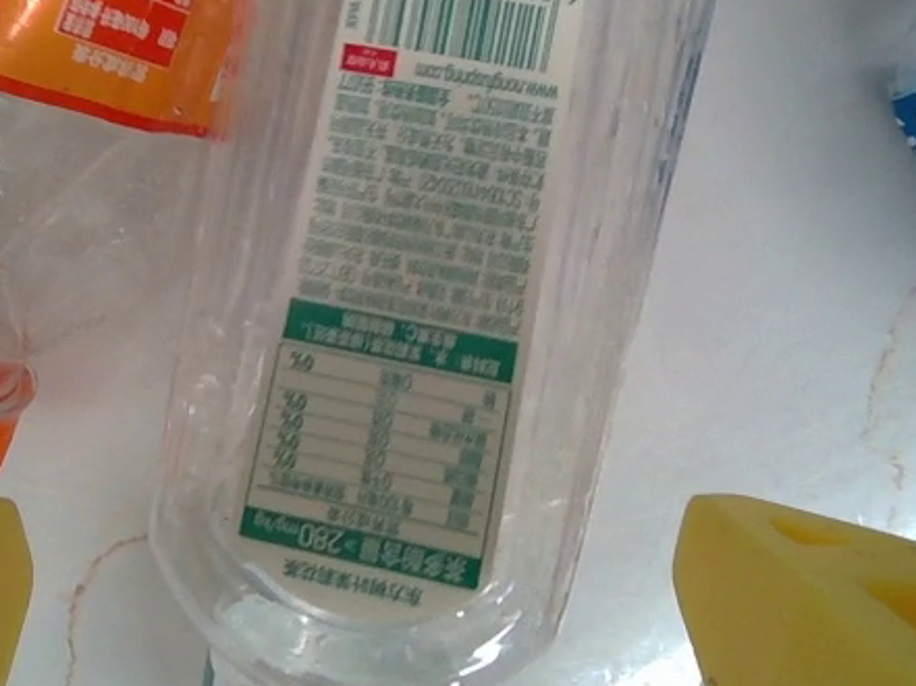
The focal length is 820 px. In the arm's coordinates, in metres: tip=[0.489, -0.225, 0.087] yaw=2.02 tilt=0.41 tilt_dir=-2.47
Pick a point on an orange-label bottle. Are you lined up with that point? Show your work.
Orange-label bottle: pixel (15, 7)
Where the gripper would land: (355, 520)
Gap right in the image ≈ -0.039 m
Gap up in the image ≈ 0.062 m
Image right, in the arm's axes = (cos(yaw), sin(yaw)) = (cos(2.02), sin(2.02)) = (-0.434, 0.901)
Image up, in the arm's axes = (-sin(yaw), cos(yaw)) = (-0.901, -0.434)
Move = gap right · image right + gap up · image up = -0.039 · (-0.434, 0.901) + 0.062 · (-0.901, -0.434) = (-0.039, -0.062) m
New position = tip + move = (0.489, -0.225) + (-0.039, -0.062) = (0.450, -0.287) m
Length of the move = √((-0.039)² + (-0.062)²) = 0.073 m
Lined up (within 0.02 m)? 0.073 ≥ 0.02, so no
